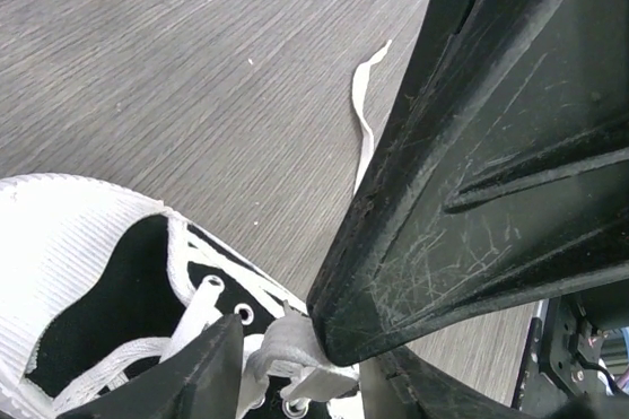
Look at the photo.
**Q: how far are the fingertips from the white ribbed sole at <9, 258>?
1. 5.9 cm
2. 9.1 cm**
2

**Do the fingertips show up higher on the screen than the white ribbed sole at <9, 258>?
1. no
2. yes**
1

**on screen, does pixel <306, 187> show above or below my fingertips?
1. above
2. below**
1

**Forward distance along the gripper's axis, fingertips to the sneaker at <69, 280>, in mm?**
16 mm

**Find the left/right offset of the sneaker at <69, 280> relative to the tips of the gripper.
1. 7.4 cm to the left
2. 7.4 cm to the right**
1

